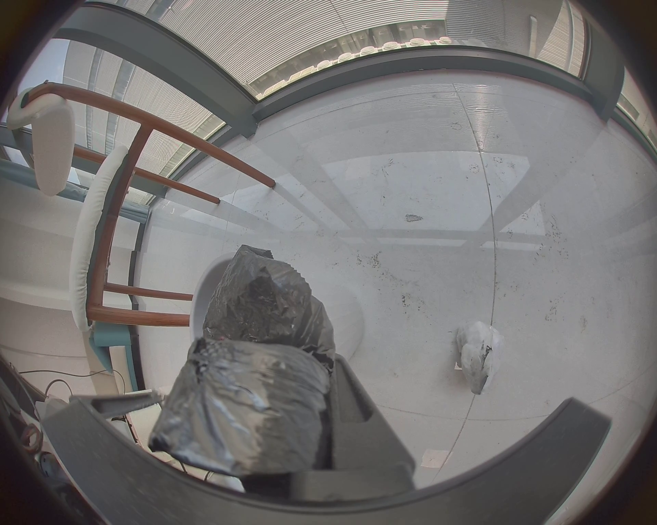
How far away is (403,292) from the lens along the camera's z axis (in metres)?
0.323

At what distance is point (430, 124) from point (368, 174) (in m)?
0.216

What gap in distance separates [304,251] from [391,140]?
35.5 cm

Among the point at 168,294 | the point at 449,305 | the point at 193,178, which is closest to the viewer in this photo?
the point at 449,305

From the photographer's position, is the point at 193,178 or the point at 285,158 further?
the point at 193,178

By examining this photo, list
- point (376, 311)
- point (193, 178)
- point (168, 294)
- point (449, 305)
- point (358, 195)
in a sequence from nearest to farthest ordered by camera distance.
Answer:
point (449, 305) < point (376, 311) < point (358, 195) < point (168, 294) < point (193, 178)

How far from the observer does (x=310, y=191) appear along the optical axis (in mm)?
458

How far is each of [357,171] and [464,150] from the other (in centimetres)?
25.8

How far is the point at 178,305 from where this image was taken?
2.514 ft

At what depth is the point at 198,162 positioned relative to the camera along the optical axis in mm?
949

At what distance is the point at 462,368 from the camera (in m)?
0.217

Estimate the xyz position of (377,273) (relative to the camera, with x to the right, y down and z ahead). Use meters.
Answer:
(0.102, 0.021, 0.351)

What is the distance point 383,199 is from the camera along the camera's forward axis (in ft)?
1.198

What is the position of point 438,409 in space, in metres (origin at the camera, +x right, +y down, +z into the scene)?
(0.220, 0.288, 0.250)

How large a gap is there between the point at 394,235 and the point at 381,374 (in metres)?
0.284

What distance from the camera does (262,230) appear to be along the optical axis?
52.2 cm

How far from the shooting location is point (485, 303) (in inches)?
9.86

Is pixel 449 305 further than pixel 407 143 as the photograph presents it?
No

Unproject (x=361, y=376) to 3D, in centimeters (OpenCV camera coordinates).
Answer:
(7.3, 23.8, 33.3)

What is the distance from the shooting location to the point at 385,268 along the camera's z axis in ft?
1.133

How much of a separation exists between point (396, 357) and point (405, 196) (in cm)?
32.8

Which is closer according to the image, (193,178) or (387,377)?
(387,377)

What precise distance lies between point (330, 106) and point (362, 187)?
369 millimetres
